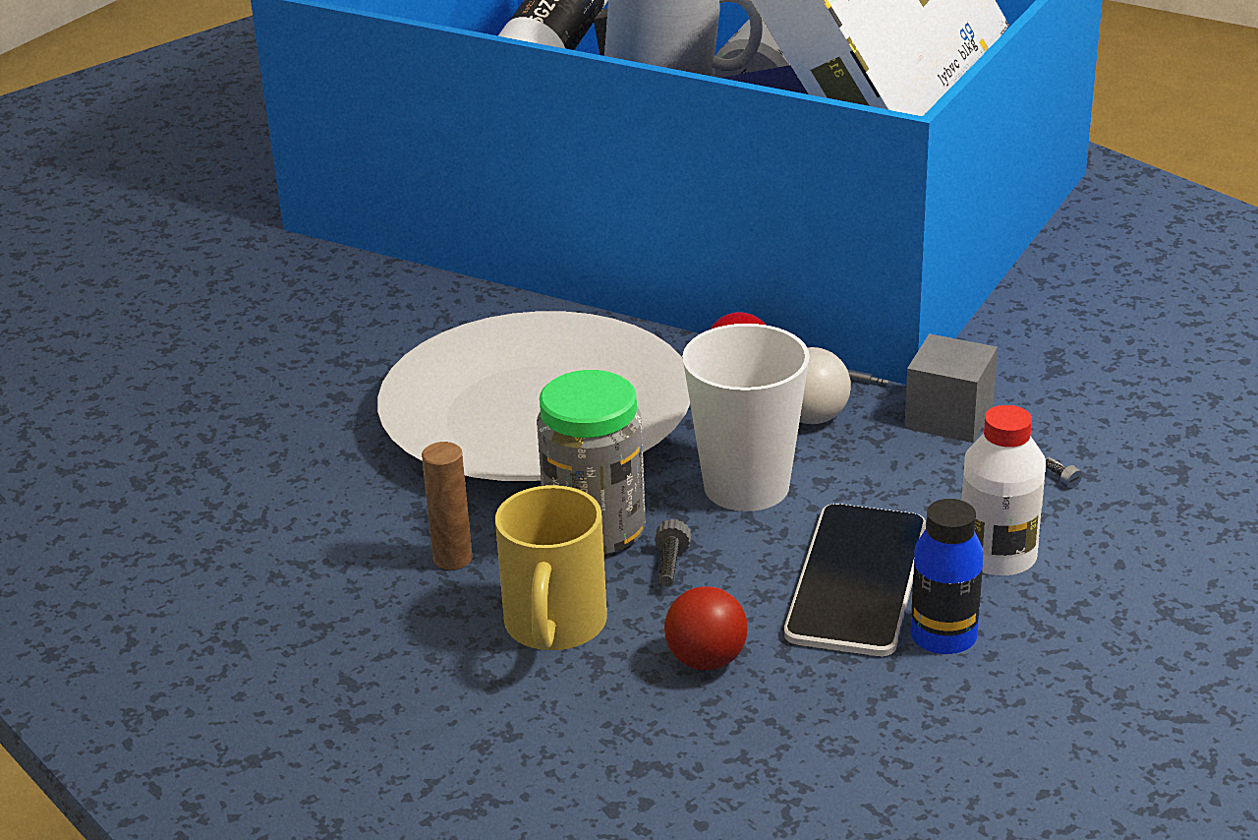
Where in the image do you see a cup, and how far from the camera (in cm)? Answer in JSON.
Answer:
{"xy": [746, 418], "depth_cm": 138.7}

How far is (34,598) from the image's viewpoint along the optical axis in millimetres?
1387

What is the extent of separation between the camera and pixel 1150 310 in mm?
1651

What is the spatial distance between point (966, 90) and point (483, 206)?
417 mm

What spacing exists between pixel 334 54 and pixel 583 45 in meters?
0.417

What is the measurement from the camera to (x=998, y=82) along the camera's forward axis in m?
1.564

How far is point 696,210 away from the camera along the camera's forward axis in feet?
5.205

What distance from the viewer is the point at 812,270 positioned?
5.122 feet

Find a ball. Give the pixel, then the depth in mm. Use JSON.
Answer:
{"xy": [706, 628], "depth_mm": 1268}

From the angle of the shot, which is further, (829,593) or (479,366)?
(479,366)

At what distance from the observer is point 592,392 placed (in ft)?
4.485

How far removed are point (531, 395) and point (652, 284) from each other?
0.150 m

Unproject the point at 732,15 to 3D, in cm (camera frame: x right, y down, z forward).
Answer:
(9.8, -38.3, 194.6)

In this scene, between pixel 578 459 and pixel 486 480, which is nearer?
pixel 578 459

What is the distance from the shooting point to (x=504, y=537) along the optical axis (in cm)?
128.9

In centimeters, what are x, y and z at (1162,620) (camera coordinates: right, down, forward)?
(34.4, 12.9, 132.5)

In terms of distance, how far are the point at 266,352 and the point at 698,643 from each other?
1.764 ft

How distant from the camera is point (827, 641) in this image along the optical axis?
1.308 m

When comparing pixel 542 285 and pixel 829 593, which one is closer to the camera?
pixel 829 593
